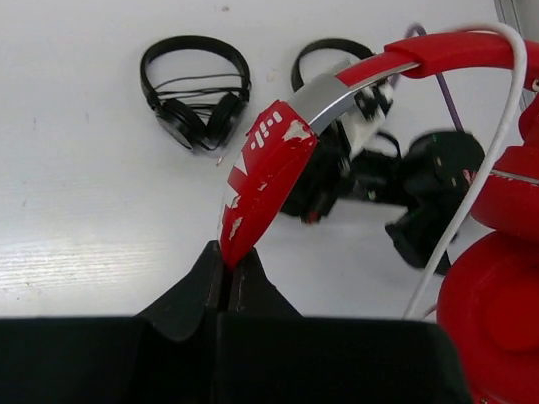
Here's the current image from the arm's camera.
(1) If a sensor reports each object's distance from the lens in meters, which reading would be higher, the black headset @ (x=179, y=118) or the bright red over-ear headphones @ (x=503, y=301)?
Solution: the black headset
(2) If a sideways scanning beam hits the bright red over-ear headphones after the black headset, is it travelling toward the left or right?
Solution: right
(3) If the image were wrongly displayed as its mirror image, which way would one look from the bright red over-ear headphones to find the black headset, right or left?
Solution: right
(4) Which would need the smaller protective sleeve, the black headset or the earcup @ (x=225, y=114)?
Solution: the earcup
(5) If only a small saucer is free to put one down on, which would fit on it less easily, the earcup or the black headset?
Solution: the black headset
